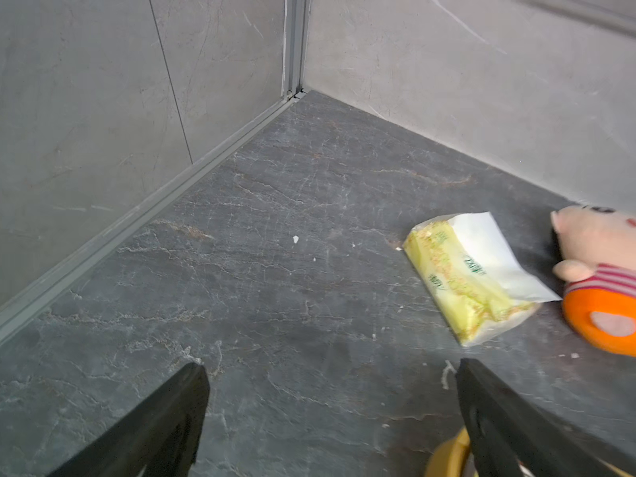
The side offset from the fingertips to the plush doll near <620, 255> works out to 12.6 inches to the right.
In the pointing direction, the distance still to close between the jaws and the plush doll near <620, 255> is 7.4 inches.
